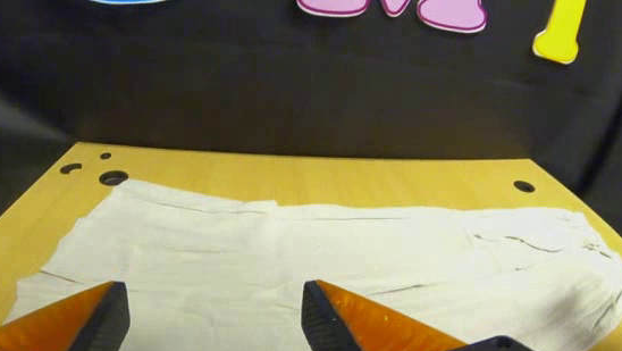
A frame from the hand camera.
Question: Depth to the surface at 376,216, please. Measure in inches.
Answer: 23.1 inches.

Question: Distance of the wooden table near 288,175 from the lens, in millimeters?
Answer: 691 millimeters.

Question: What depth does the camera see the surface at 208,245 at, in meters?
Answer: 0.474 meters.

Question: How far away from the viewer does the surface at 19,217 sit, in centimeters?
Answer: 43.2 centimeters.

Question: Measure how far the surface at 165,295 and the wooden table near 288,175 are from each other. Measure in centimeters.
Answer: 37.3 centimeters.

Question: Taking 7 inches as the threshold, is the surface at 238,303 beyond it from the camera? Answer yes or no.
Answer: Yes.

